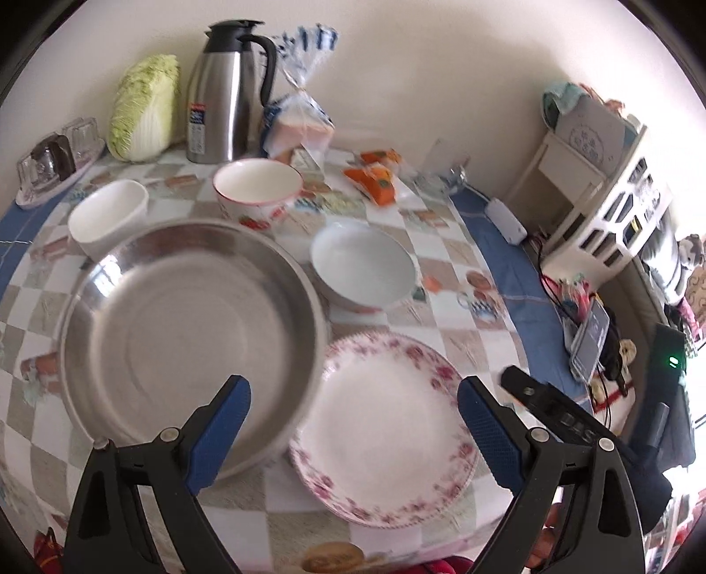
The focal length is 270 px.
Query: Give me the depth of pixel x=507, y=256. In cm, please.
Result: approx. 48.3 centimetres
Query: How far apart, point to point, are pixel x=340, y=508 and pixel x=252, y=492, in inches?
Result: approx. 2.7 inches
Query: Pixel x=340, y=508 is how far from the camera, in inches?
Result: approx. 6.2 inches
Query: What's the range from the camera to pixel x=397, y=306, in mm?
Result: approx. 321 millimetres
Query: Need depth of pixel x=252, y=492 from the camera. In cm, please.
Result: approx. 16.3 centimetres
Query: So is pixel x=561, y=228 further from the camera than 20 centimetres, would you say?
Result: yes
